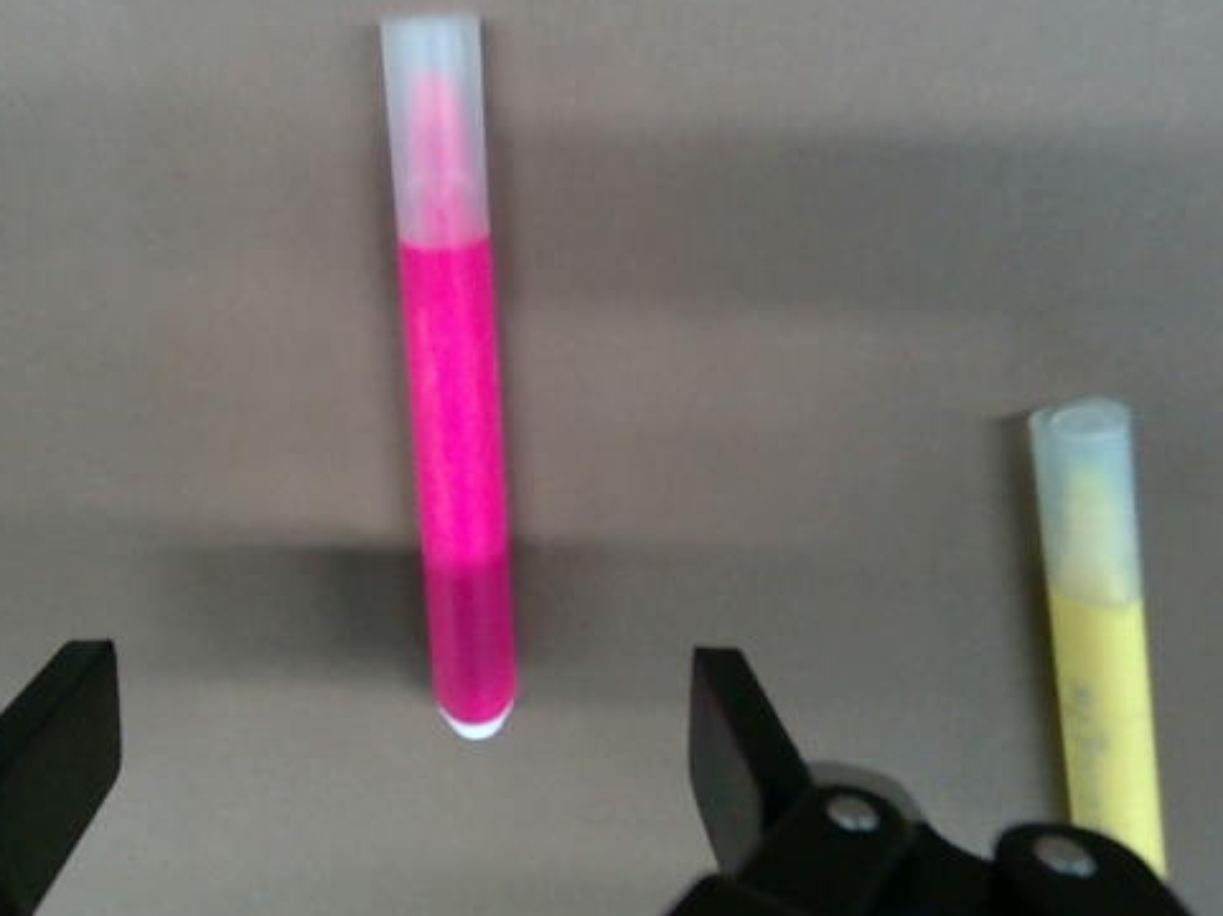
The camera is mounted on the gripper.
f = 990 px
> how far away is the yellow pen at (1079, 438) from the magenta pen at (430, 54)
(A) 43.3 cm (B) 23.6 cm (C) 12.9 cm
C
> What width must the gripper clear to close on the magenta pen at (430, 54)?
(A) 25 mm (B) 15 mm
B
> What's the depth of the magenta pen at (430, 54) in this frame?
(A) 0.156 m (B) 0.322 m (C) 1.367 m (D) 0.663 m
A
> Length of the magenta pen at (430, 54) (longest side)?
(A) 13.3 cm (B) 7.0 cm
A
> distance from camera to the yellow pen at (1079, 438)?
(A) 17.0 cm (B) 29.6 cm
A
